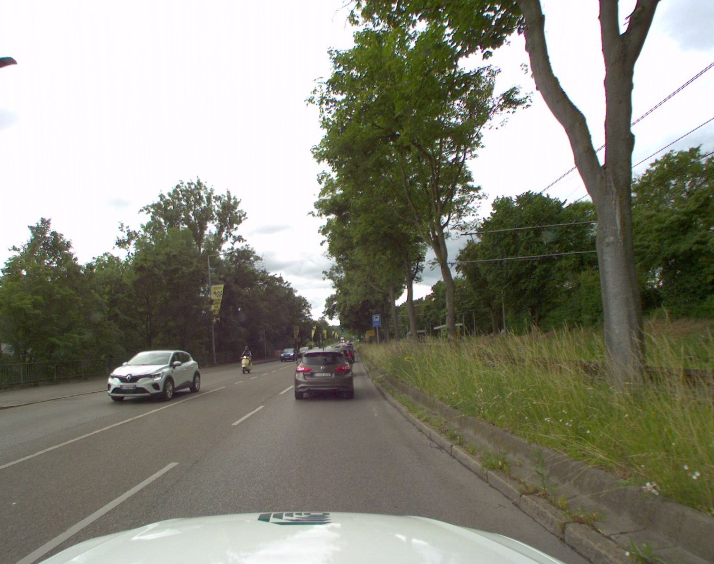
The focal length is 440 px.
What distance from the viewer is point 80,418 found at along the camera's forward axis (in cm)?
898

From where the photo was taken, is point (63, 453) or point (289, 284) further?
point (289, 284)

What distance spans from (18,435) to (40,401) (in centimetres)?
608

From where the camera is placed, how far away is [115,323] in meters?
28.3

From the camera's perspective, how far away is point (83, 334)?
966 inches

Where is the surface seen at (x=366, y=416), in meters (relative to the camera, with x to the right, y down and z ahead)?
(0.18, 2.89, 9.41)

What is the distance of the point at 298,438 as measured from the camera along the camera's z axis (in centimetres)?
702

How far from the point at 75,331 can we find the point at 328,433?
22.3m

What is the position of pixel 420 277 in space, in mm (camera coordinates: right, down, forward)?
(3057, -127, 23471)

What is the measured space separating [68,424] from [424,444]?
23.4ft

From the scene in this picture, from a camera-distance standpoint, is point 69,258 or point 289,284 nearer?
point 69,258

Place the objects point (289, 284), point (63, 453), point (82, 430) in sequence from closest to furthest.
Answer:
point (63, 453) → point (82, 430) → point (289, 284)

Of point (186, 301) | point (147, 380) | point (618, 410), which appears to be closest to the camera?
point (618, 410)

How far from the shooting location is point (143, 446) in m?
6.29

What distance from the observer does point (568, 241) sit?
38746 millimetres

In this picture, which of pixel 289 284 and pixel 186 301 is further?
pixel 289 284

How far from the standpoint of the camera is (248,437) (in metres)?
7.19

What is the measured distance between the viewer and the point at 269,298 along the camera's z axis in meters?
60.6

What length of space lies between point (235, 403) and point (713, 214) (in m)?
26.4

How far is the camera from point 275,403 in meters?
11.5

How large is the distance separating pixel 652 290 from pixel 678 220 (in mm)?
6655

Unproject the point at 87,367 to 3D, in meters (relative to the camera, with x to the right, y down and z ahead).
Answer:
(-15.99, 4.84, 23.46)

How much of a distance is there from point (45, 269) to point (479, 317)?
57816mm
